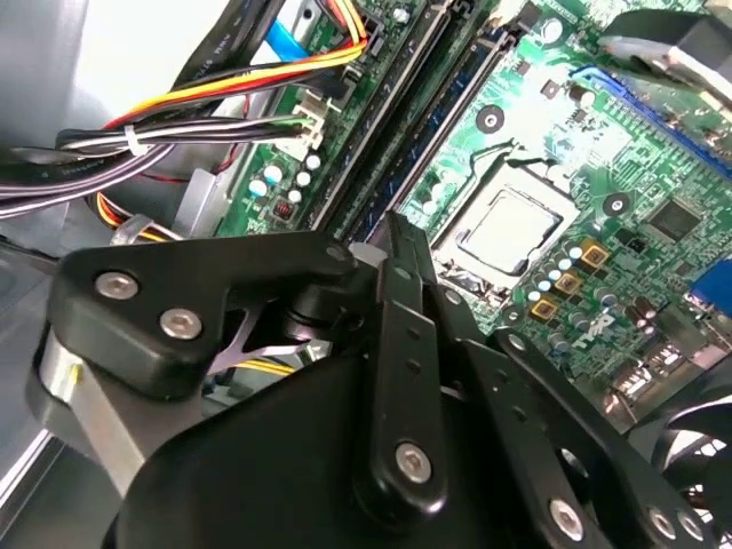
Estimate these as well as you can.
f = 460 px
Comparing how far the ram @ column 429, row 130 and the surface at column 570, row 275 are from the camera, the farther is the surface at column 570, row 275.
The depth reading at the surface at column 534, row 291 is 228 millimetres.
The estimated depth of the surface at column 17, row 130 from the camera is 213 millimetres.
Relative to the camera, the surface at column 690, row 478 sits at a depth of 189 millimetres.
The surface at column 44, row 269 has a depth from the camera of 154 millimetres.
